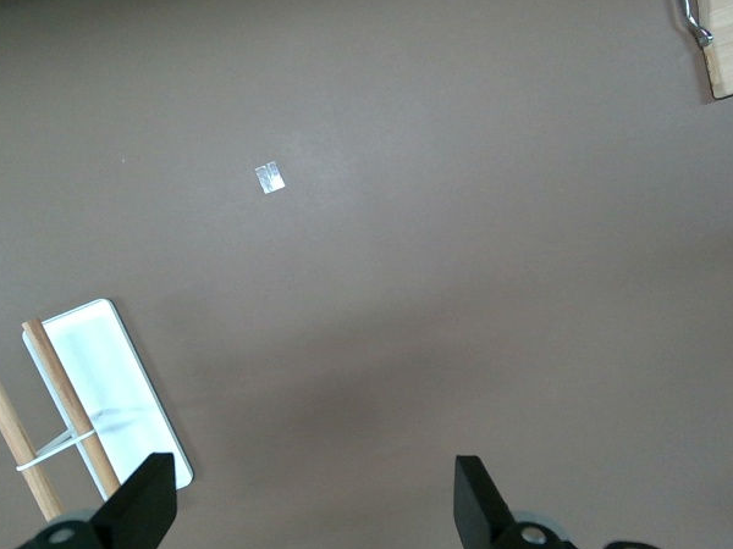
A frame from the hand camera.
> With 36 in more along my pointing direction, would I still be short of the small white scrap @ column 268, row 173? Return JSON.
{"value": false}
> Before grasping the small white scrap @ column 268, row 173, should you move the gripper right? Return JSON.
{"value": false}
